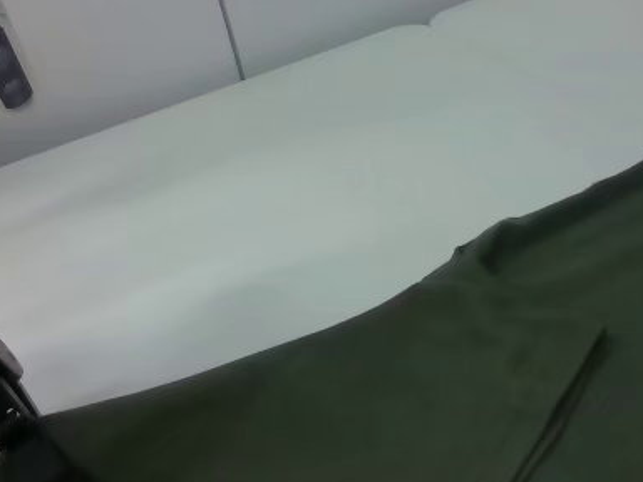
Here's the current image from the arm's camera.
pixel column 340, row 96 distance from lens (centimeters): 75.3
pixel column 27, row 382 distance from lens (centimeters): 52.6
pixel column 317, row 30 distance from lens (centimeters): 84.9
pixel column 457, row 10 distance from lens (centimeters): 85.5
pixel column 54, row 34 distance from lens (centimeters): 77.5
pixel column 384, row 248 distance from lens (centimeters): 55.6
